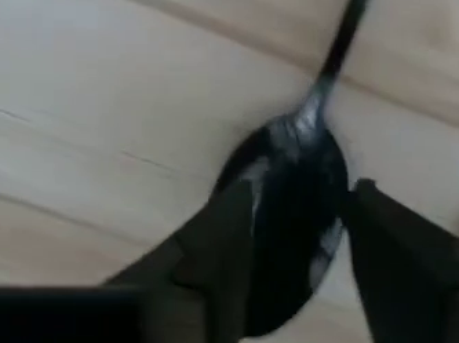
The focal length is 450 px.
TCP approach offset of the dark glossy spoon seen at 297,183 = 2 centimeters
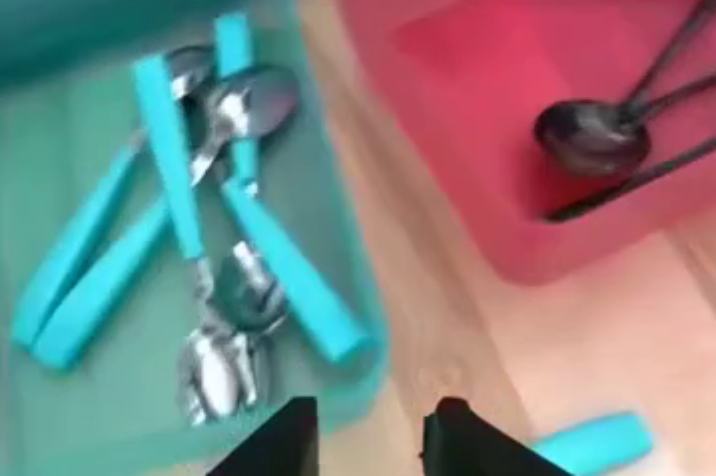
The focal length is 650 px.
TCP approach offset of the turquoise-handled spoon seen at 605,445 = 11 centimeters
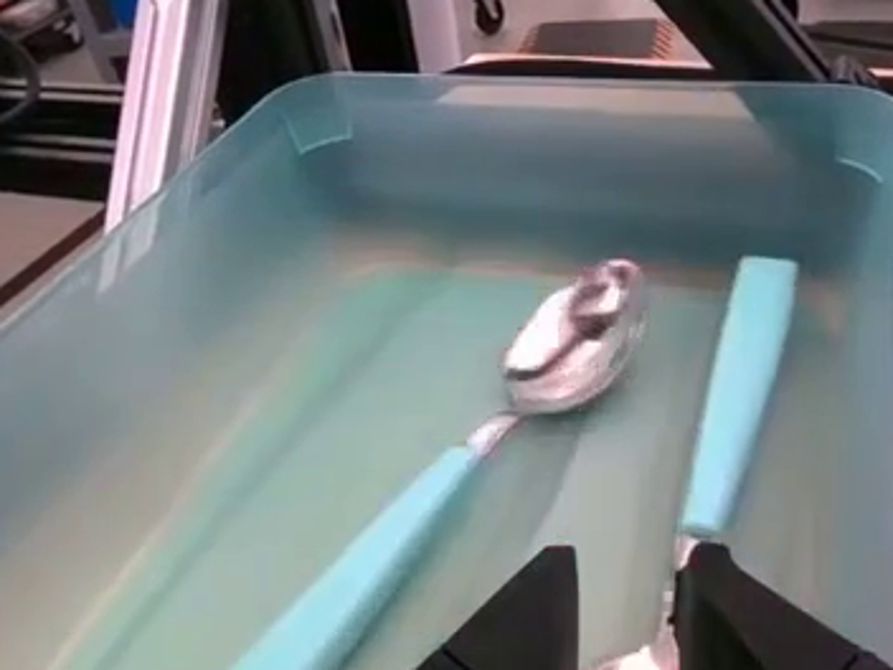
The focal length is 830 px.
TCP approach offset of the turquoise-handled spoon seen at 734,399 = 10 centimeters
